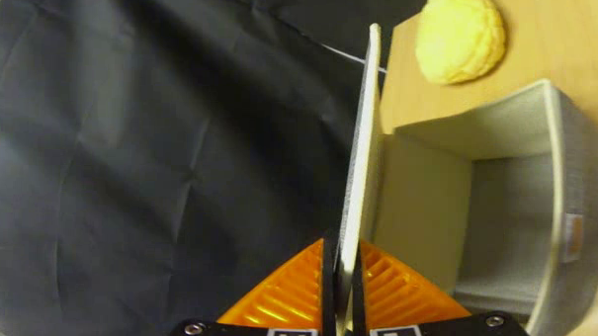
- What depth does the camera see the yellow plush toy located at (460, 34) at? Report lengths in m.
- That's 0.368 metres.
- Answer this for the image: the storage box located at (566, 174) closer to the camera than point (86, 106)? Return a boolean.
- True
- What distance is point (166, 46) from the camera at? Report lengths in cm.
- Maybe 88.0 centimetres.
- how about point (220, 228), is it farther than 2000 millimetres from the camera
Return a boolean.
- False
